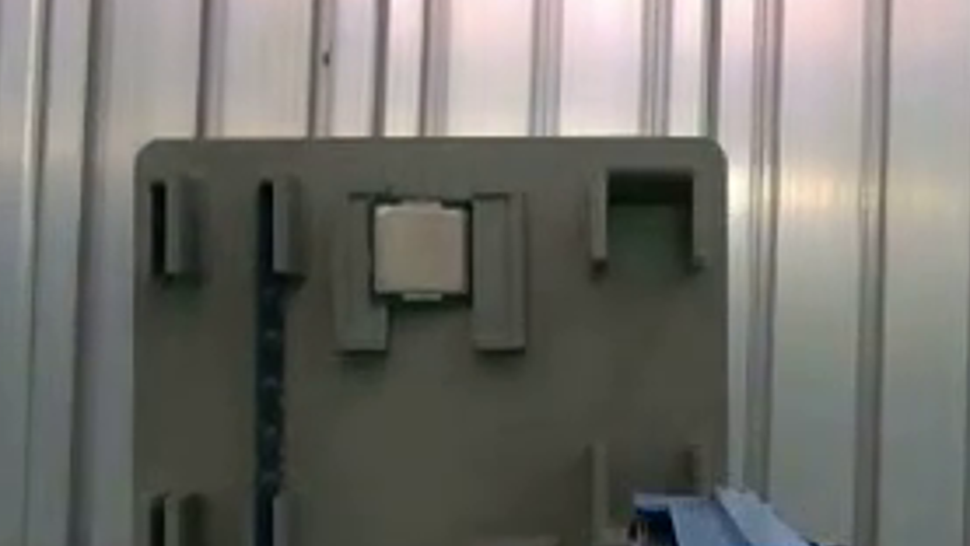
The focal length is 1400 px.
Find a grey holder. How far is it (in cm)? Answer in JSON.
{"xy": [428, 351], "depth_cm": 48.7}
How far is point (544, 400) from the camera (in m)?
0.488
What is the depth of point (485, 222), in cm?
48.3
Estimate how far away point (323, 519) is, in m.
0.485
